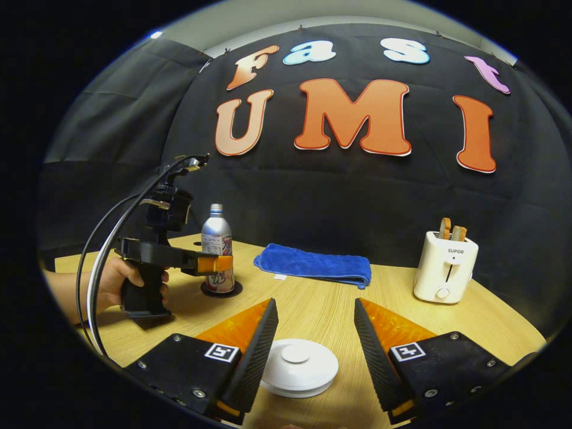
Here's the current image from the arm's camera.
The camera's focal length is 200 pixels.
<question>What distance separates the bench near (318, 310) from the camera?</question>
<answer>326 mm.</answer>
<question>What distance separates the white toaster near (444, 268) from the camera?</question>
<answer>269 mm.</answer>
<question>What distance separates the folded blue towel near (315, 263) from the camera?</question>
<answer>525 mm.</answer>
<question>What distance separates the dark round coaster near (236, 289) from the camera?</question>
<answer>398 mm.</answer>
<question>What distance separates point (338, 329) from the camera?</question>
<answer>260 mm.</answer>
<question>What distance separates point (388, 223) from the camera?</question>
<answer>513 mm.</answer>
